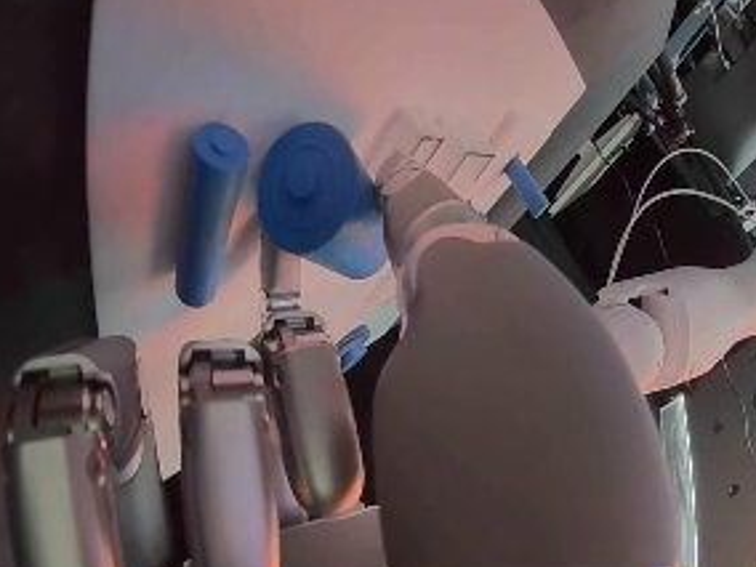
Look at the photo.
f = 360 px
The short blue cylinder at <216, 153>, length end to end? Measure in cm. Round it.
About 5 cm

what depth is the short blue cylinder at <216, 153> at
Measure in cm. Round it.
About 8 cm

